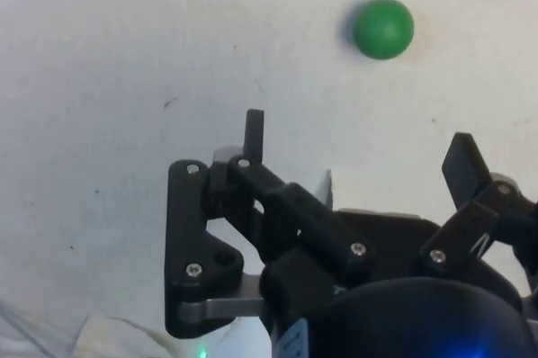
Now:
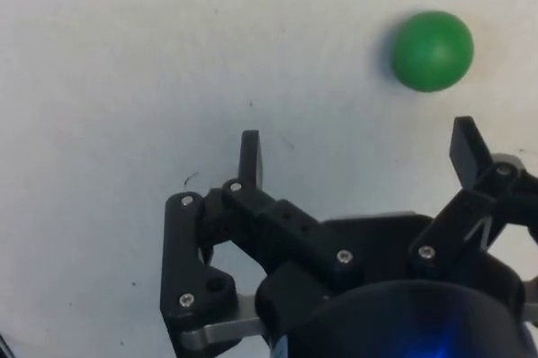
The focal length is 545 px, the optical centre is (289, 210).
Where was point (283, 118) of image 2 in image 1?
[260, 65]
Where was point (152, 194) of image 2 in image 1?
[136, 115]
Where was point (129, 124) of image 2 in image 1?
[129, 50]
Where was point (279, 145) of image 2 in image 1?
[252, 87]
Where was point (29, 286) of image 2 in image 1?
out of view
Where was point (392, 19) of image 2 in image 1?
[357, 0]
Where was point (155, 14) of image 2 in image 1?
out of view
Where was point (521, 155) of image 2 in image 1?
[434, 123]
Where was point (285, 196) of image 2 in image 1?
hidden
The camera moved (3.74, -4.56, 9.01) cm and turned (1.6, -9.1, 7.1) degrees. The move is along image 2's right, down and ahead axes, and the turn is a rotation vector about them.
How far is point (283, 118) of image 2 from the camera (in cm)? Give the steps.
Same point in image 1: (260, 65)
Lens distortion: small
Corrected for the turn = (260, 65) rotated by (-1.6, 9.1, -7.1) degrees = (330, 80)
Parallax in x = 330 - 283 = 47 px
Pixels from centre = 330 - 289 = 41 px
Depth = (focal length * move right - pixels from centre * move ahead) / parallax = (545 * 3.74 - 41 * 9.01) / 47 = (2038.3 - 369.41) / 47 = 1668.89 / 47 = 35.5 cm
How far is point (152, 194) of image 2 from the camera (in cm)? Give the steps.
Same point in image 1: (136, 115)
Lens distortion: small
Corrected for the turn = (136, 115) rotated by (-1.6, 9.1, -7.1) degrees = (217, 147)
Parallax in x = 217 - 152 = 65 px
Pixels from centre = 217 - 289 = -72 px
Depth = (focal length * move right - pixels from centre * move ahead) / parallax = (545 * 3.74 - (-72) * 9.01) / 65 = (2038.3 - (-648.72)) / 65 = 2687.02 / 65 = 41.3 cm
